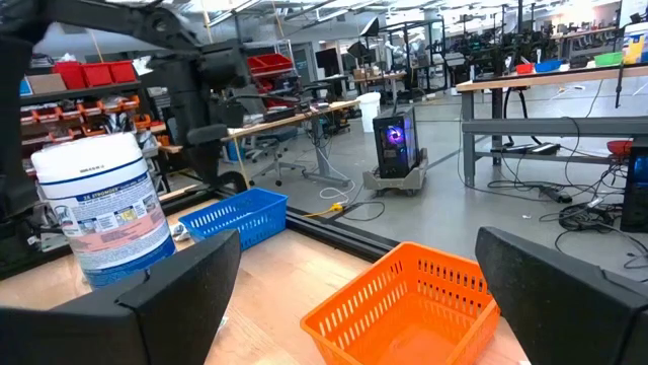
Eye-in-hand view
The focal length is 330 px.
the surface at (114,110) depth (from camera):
70.3 in
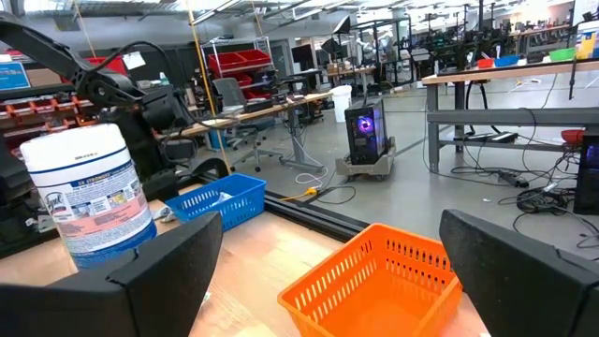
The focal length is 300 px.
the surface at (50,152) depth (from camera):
11.1 in
